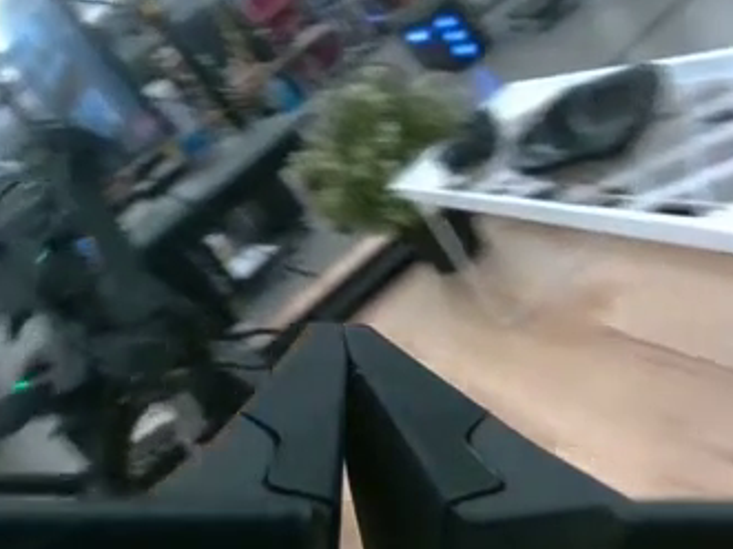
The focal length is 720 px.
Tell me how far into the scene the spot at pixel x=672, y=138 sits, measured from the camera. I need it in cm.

It's 39.0 centimeters away.

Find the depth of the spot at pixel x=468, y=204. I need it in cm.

Depth: 48.1 centimeters.

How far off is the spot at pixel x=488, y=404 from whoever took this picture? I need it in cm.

Close to 55.3 centimeters.

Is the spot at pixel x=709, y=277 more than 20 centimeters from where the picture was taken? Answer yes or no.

Yes

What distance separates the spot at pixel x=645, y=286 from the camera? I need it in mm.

Looks like 558 millimeters.

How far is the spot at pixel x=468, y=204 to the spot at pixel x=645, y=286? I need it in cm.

~16.6 centimeters

